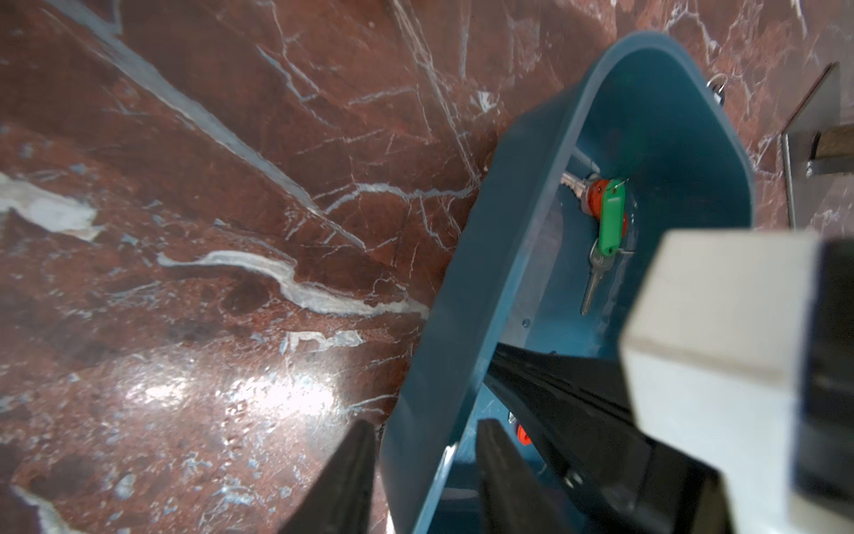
What's the left/right, up/down, in/out move that gets the jaws onto the green tag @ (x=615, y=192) (inches)? Answer in JSON. Positive means right and up and forward.
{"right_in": 5, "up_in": 2, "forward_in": 5}
